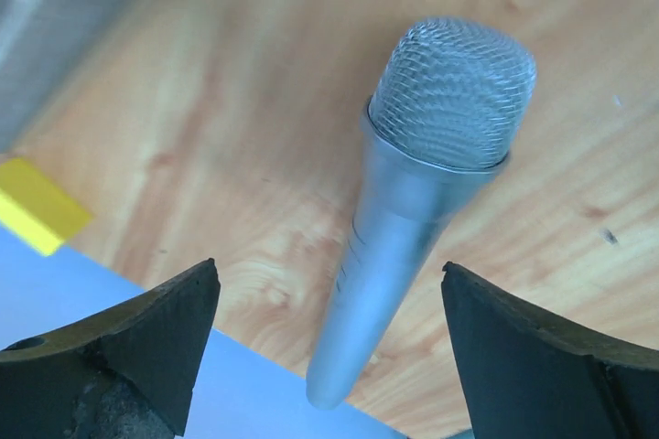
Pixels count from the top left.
**gap between jaw tips and the yellow block in centimeters? Roughly is fine. Number only.**
18

